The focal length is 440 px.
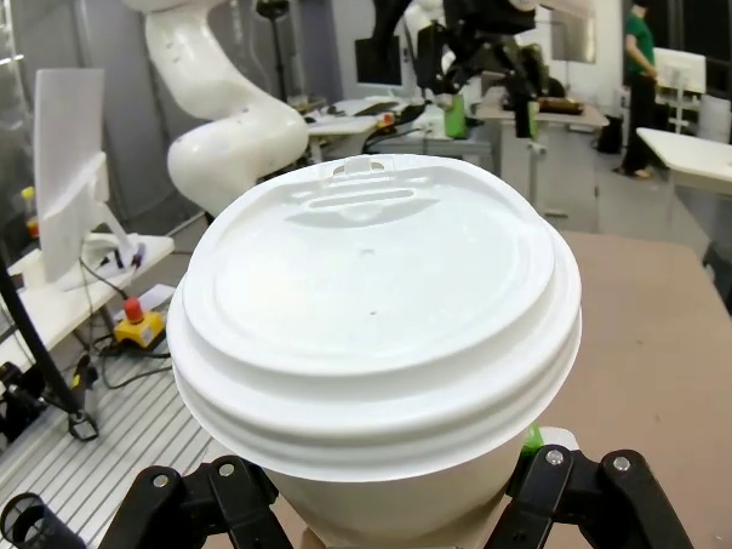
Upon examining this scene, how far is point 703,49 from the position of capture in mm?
3940

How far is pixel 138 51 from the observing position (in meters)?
3.312

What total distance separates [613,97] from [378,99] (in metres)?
3.948

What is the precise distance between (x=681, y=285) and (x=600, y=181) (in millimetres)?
3312

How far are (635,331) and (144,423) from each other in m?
0.747

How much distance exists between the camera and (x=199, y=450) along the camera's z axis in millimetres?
585

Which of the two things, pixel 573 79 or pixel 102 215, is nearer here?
pixel 102 215

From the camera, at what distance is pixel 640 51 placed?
3064 mm

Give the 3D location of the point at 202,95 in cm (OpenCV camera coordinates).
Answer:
(-25.7, -28.4, 62.7)

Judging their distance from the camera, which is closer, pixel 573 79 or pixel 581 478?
pixel 581 478

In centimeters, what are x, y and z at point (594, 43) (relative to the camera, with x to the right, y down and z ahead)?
(304.7, -310.9, 477.8)

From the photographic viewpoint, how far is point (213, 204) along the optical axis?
2.134 feet

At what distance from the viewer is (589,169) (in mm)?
3692

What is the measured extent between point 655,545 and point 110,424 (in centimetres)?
78.0

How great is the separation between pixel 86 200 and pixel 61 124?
0.192 meters

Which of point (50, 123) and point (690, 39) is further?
point (690, 39)

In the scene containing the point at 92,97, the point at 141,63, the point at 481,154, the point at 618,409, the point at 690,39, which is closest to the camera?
the point at 618,409

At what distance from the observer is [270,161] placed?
2.217 ft

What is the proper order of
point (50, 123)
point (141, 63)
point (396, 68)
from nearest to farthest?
point (50, 123) → point (396, 68) → point (141, 63)

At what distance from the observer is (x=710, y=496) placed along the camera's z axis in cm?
27.5

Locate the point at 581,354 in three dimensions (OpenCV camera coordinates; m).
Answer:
(0.256, 0.094, 0.477)

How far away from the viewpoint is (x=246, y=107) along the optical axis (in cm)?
65.7

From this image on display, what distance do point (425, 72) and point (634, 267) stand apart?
500 mm
